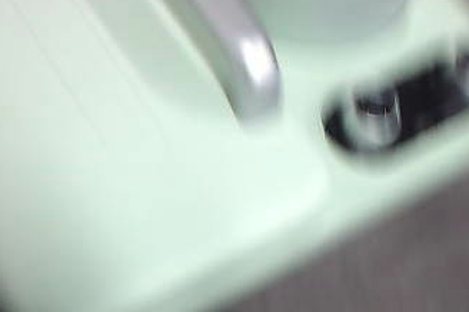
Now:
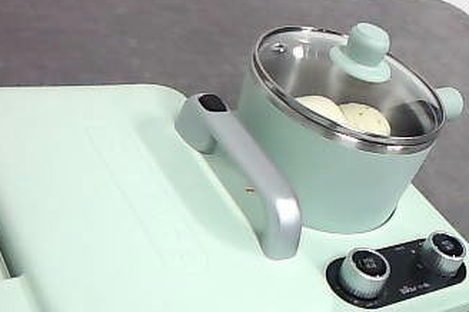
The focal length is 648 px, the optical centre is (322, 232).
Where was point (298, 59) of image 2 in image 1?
out of view
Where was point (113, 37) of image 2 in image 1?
out of view
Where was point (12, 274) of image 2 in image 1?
out of view
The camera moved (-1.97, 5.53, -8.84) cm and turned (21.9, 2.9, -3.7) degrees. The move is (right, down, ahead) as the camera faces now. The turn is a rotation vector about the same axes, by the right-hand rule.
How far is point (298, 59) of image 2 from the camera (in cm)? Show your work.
Same point in image 1: out of view, so can't triangulate
Estimated depth ≈ 52.8 cm
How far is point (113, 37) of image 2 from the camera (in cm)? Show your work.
Same point in image 1: out of view, so can't triangulate
Estimated depth ≈ 71.2 cm
